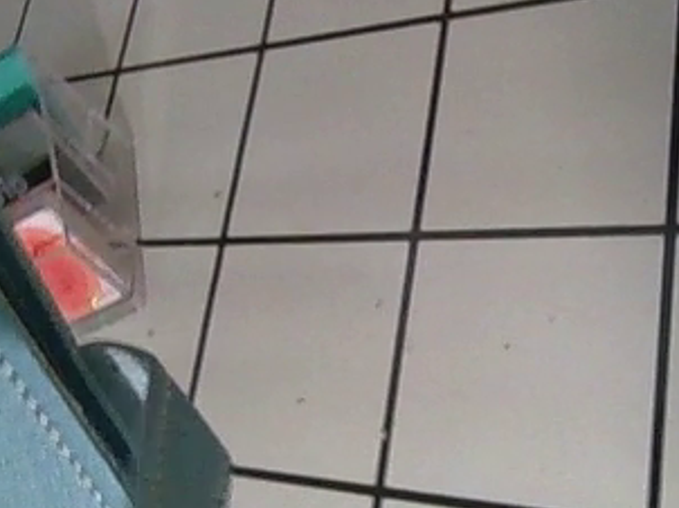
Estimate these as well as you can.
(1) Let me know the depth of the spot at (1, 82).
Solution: Approximately 424 mm
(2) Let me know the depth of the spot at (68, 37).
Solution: Approximately 526 mm
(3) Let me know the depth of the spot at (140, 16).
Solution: Approximately 495 mm
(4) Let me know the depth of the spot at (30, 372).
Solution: Approximately 113 mm
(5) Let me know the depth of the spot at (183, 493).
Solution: Approximately 136 mm
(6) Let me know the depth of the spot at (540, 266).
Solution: Approximately 323 mm
